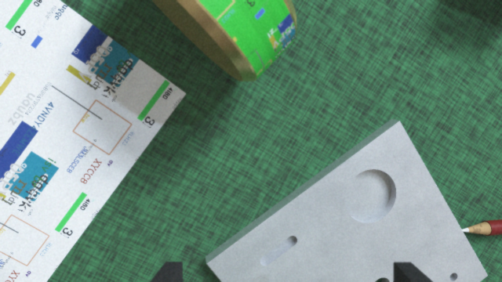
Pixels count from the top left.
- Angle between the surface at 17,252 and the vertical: 90 degrees
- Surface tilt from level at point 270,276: 0 degrees
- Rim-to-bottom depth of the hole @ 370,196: 0.006 m
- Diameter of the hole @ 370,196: 0.036 m
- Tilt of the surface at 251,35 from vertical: 54 degrees
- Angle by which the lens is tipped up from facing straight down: 15 degrees
